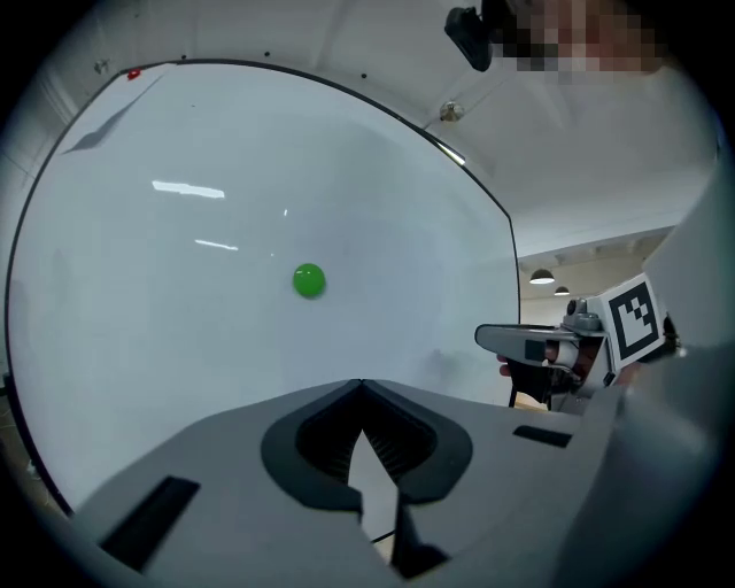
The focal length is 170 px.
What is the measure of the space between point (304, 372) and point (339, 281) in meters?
0.095

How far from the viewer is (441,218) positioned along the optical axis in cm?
26.5

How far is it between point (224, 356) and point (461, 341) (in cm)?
32.2

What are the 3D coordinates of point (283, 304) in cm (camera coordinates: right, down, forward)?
(-7.5, 1.0, 14.6)

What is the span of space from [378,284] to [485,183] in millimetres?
2887

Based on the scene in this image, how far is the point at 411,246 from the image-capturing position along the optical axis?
0.740ft

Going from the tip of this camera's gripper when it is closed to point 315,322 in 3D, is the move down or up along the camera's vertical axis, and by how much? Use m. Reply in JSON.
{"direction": "up", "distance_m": 0.027}

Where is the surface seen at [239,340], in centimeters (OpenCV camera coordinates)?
(-10.8, 4.0, 12.6)

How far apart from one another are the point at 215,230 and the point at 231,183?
51 mm

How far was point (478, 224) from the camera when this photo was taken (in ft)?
1.109

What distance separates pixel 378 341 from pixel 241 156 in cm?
25.0

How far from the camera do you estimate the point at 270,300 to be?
141 mm

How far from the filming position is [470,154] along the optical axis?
5.295 feet

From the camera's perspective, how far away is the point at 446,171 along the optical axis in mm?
295

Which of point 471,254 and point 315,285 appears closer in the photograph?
point 315,285

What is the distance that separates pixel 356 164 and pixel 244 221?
152mm

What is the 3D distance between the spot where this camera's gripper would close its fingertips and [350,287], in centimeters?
9.5

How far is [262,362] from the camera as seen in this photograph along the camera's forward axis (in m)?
0.133

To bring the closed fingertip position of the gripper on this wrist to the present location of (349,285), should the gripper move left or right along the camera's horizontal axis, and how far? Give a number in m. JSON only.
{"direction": "left", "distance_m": 0.026}

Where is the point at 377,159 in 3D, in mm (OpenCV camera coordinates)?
(15, -192, 209)

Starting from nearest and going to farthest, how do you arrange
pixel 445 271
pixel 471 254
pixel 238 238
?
pixel 238 238 < pixel 445 271 < pixel 471 254

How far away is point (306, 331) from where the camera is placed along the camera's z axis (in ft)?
0.506

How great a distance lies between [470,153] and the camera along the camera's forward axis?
1598 millimetres

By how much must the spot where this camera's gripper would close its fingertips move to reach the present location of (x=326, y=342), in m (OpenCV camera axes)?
(-0.047, -0.006, 0.053)

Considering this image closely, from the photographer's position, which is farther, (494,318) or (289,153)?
(494,318)

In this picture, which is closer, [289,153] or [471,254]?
[289,153]

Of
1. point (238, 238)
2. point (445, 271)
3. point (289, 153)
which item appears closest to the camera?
point (238, 238)
